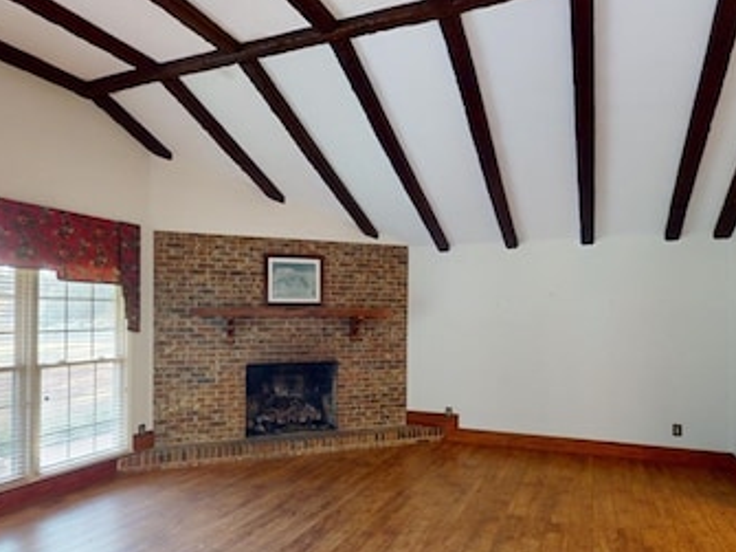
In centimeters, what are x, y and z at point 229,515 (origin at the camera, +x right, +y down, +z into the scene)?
(-104, 181, 383)

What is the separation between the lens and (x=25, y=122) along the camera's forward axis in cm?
428

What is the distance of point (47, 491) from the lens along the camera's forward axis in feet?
14.0

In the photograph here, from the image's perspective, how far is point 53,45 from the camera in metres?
4.05

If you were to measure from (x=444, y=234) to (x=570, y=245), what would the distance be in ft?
4.58

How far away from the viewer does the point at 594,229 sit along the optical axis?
555cm

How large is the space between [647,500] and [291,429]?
11.9 feet

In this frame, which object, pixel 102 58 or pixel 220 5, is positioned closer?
pixel 220 5

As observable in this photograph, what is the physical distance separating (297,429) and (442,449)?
167 cm

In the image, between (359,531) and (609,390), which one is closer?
(359,531)

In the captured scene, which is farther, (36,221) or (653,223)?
(653,223)

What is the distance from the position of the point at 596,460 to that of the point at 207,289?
4.51 meters

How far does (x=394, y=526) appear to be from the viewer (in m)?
3.65

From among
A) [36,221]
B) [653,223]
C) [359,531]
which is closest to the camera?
[359,531]

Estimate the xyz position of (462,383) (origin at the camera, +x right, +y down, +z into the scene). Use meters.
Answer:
(1.14, 1.31, 6.18)

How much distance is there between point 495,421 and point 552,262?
1.94 metres

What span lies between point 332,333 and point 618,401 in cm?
323

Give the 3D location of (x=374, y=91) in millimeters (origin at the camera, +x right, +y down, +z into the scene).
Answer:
(55, -1417, 4157)

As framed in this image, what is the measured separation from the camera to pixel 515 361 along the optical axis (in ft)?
19.6

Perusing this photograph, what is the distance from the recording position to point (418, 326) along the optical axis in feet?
21.1

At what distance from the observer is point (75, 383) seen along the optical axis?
466 cm

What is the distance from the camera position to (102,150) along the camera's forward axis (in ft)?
16.2

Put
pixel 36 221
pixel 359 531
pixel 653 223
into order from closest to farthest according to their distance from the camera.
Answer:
pixel 359 531
pixel 36 221
pixel 653 223
